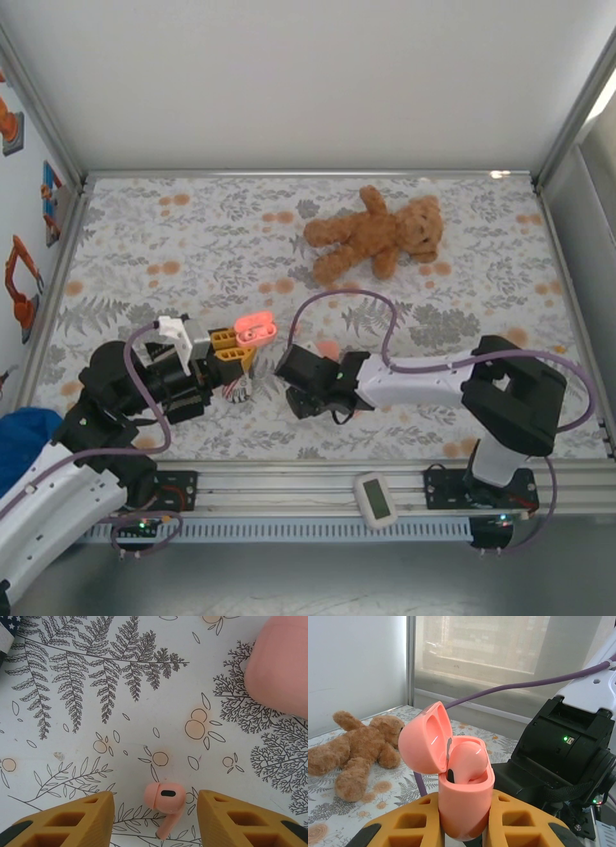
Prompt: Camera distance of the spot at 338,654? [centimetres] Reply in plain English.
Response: Along the camera's viewing axis, the spot at 338,654 is 64.7 cm out.

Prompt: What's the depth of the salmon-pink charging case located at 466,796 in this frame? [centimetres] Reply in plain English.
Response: The salmon-pink charging case located at 466,796 lies at roughly 6.3 cm from the camera.

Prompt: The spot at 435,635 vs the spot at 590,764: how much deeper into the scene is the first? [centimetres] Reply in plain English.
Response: The range offset of the spot at 435,635 beyond the spot at 590,764 is 69.9 cm.

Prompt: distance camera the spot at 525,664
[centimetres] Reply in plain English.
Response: Along the camera's viewing axis, the spot at 525,664 is 75.5 cm out.

